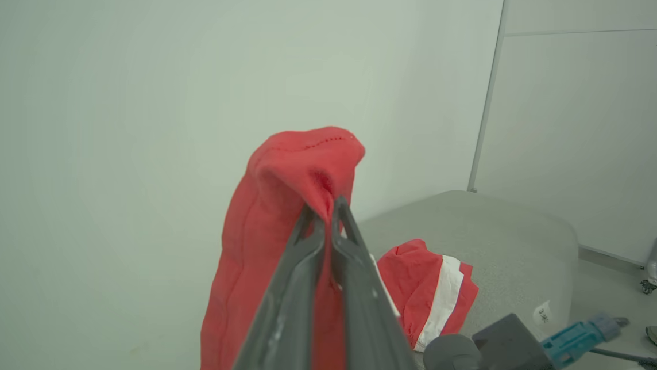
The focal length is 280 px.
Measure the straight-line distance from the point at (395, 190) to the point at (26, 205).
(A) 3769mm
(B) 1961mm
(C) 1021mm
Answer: (C) 1021mm
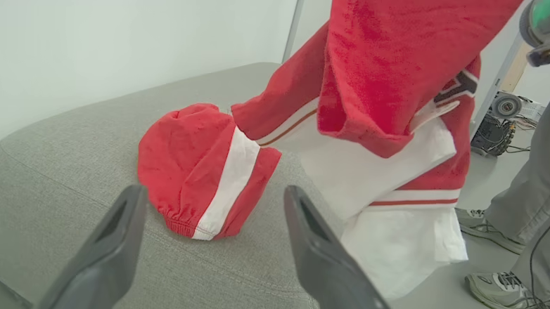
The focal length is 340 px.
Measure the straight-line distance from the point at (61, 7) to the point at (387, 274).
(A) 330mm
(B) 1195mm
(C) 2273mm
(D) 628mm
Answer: (D) 628mm
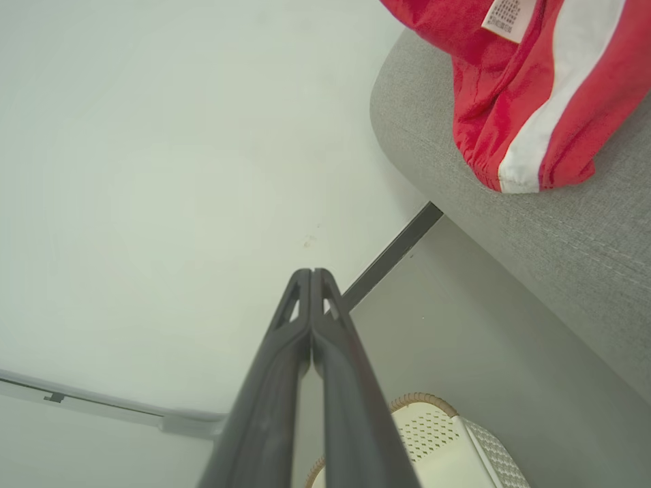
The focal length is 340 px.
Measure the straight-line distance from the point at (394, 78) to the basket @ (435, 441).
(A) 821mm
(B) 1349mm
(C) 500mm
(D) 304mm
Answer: (C) 500mm
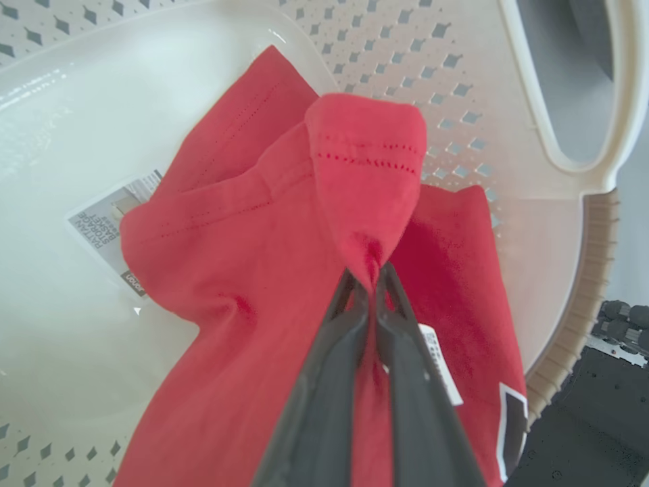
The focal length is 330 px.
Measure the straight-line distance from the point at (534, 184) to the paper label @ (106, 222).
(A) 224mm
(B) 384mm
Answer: (A) 224mm
